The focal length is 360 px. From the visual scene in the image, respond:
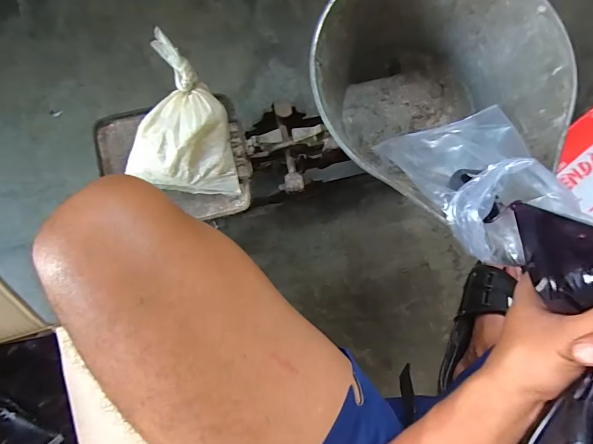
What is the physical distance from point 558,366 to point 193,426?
24.5 cm

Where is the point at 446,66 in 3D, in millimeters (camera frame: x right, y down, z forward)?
(186, -194, 450)

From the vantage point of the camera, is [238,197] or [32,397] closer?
[238,197]

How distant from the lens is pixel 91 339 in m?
0.230

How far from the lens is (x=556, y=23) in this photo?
13.93 inches

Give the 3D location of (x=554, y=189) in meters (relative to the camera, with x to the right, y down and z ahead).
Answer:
(0.214, -0.027, 0.300)

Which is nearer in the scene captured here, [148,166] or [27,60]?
[148,166]

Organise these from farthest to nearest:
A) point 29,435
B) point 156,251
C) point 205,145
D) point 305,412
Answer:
point 29,435, point 205,145, point 305,412, point 156,251

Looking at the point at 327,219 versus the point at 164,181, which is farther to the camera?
the point at 327,219

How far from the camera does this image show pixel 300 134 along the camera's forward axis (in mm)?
431

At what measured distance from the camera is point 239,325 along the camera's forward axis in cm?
25.7

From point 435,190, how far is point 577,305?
0.520 feet

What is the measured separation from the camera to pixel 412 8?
408mm

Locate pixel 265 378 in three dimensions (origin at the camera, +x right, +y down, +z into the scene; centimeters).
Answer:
(-2.3, 11.3, 26.2)

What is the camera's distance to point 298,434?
0.901 feet

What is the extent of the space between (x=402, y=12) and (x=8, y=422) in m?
0.735

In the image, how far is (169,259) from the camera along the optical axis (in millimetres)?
234

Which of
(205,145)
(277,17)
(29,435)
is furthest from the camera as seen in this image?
(277,17)

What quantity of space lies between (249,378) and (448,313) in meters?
0.455

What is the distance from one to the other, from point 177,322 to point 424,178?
10.91 inches

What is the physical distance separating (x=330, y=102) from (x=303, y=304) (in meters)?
0.335

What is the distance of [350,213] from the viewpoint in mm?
611

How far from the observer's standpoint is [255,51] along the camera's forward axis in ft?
2.100
